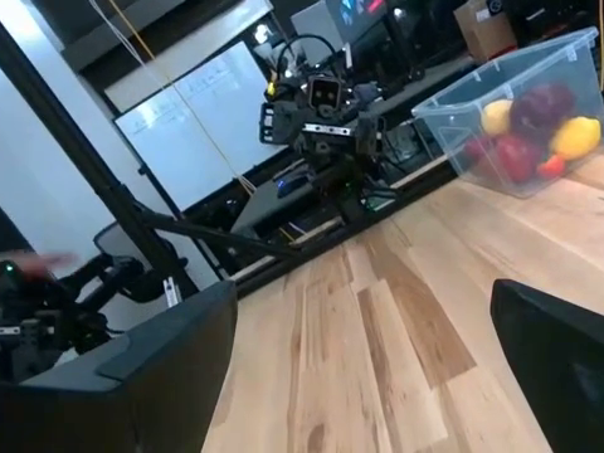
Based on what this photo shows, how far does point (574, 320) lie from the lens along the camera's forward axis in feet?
0.248

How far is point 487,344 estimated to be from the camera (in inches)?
13.21

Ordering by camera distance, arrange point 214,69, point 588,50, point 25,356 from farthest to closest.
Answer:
1. point 214,69
2. point 25,356
3. point 588,50

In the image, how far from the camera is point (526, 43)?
2.018 metres

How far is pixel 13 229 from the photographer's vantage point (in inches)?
97.60

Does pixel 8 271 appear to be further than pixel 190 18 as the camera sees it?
No

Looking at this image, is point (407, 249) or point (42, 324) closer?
point (407, 249)

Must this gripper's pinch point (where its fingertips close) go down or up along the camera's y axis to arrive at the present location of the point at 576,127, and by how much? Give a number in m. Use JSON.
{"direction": "up", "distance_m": 0.144}

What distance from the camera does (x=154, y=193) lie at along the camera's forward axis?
341.1cm

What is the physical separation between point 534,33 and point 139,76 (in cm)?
279.3

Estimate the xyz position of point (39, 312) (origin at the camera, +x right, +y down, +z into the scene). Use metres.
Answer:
(-0.444, 0.147, 0.724)

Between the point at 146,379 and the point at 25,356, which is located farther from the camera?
the point at 25,356

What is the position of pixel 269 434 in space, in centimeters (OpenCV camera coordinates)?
(-3.1, 20.2, 39.8)

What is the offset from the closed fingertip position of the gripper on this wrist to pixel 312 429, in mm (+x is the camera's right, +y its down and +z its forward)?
(-9, 166, 262)

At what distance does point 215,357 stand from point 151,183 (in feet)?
11.538

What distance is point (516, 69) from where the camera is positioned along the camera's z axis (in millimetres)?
651

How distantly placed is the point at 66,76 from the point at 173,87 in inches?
31.25

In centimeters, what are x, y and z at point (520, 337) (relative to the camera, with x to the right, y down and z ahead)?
(5.0, 2.6, 9.0)

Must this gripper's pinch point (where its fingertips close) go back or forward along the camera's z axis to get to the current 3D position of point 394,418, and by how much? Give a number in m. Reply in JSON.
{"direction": "forward", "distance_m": 0.217}

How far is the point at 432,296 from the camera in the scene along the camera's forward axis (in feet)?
1.463

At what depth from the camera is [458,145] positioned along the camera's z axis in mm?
614

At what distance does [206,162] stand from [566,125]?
10.073ft

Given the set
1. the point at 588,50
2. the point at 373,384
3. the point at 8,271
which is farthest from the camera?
the point at 8,271

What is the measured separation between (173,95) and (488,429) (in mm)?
3375

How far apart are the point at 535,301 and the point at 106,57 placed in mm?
3810

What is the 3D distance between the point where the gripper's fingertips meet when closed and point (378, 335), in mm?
352

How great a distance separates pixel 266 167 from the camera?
3.361 metres
